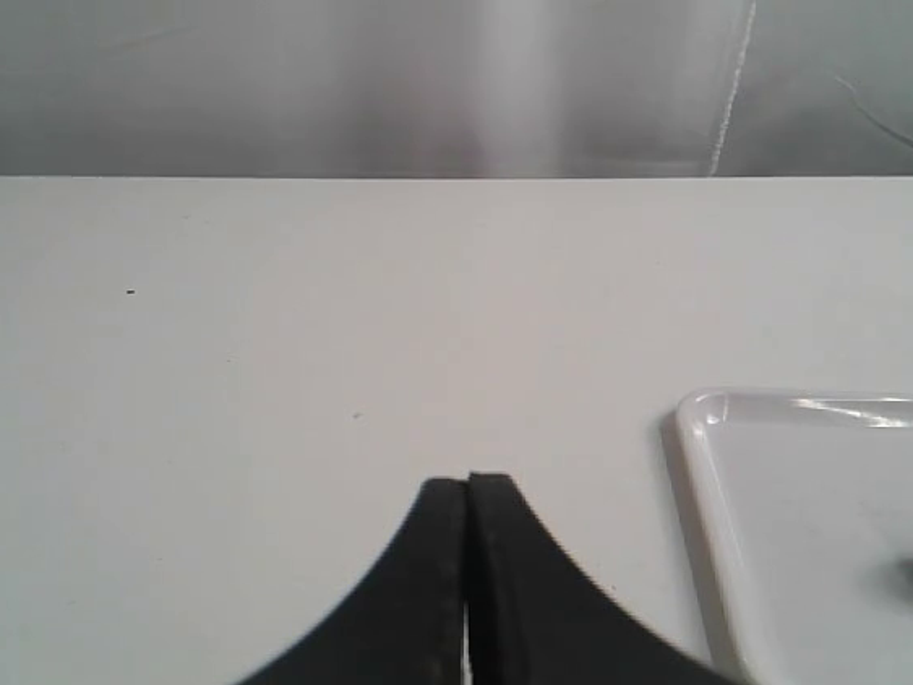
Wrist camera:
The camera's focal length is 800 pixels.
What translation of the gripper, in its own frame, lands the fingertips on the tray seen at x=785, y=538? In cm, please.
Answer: Right 14.2 cm, then down 12.7 cm, then forward 20.0 cm
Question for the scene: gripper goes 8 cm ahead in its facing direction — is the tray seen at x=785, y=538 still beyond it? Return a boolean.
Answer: True
